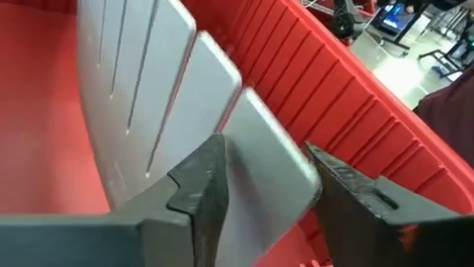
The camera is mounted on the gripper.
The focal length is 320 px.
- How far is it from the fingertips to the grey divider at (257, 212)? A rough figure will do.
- 0.02 m
